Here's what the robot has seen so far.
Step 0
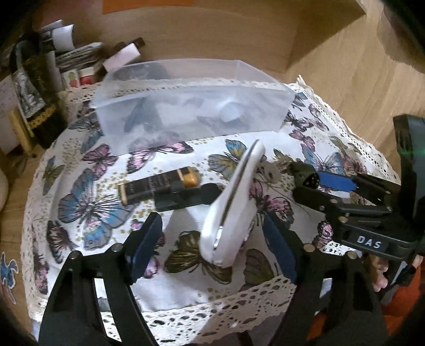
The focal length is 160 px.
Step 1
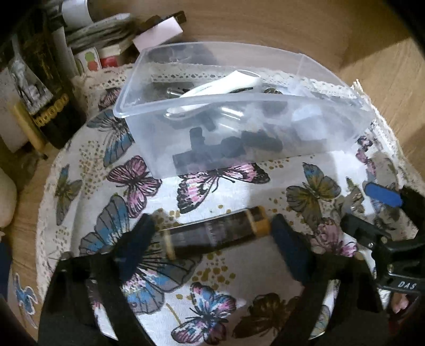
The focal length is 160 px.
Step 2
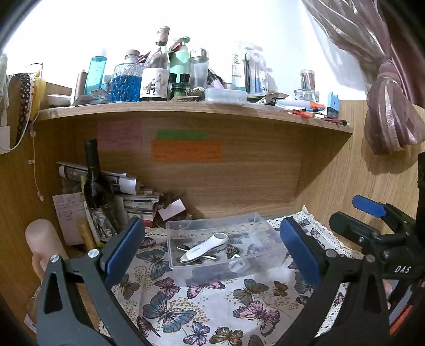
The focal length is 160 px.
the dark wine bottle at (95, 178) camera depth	26 cm
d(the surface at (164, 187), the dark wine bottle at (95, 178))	24 cm
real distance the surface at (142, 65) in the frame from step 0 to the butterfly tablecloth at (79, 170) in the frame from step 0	20 cm
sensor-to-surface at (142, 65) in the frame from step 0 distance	22 cm
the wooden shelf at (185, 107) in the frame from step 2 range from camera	23 cm
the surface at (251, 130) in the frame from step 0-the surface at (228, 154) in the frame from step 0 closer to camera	The surface at (228, 154) in the frame from step 0
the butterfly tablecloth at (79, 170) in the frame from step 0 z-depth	15 cm
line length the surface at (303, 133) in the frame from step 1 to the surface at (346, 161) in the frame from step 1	11 cm
